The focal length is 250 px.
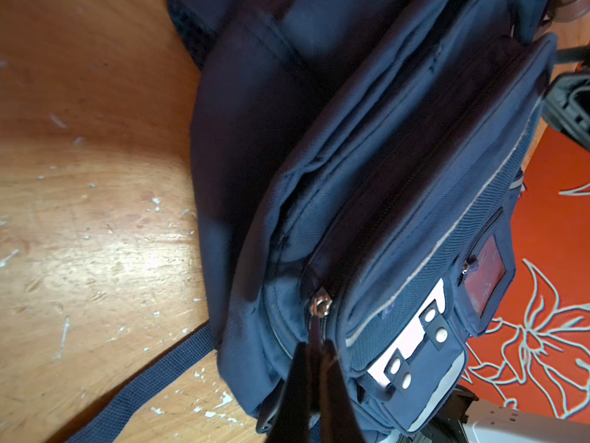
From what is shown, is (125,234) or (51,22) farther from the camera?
(125,234)

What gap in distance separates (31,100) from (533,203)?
0.820m

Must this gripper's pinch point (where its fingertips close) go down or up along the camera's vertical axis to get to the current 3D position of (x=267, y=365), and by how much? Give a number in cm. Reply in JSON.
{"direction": "down", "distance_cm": 2.4}

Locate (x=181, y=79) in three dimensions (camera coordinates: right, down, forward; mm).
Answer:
(-48, -57, 108)

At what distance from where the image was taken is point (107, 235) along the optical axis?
4.63 inches

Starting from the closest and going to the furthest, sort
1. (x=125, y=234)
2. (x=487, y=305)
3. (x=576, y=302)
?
(x=125, y=234)
(x=487, y=305)
(x=576, y=302)

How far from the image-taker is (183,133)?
0.117m

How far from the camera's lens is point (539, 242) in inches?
21.82

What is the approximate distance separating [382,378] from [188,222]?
0.166 meters

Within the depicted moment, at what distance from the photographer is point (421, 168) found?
0.100m

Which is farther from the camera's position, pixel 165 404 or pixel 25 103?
pixel 165 404

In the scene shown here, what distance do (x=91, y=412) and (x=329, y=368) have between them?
0.498 feet

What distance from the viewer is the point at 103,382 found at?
0.475ft

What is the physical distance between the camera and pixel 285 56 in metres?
0.102

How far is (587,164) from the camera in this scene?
1.605 feet

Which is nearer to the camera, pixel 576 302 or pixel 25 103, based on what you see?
pixel 25 103

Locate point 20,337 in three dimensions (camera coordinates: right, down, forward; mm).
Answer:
(-116, 45, 116)

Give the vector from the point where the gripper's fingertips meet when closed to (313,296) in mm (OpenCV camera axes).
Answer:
(2, -17, 14)

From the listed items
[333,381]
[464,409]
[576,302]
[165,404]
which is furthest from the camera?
[576,302]

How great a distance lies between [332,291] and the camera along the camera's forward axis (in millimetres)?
110

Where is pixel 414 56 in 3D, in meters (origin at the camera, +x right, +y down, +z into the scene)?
(0.045, -0.058, 0.089)

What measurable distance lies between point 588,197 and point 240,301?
2.505 ft

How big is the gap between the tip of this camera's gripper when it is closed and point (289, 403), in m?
0.029

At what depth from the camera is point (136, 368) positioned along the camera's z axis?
153mm

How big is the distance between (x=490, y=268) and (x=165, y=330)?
0.297 metres

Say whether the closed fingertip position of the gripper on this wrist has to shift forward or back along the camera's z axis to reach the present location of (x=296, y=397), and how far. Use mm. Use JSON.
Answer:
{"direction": "back", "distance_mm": 26}
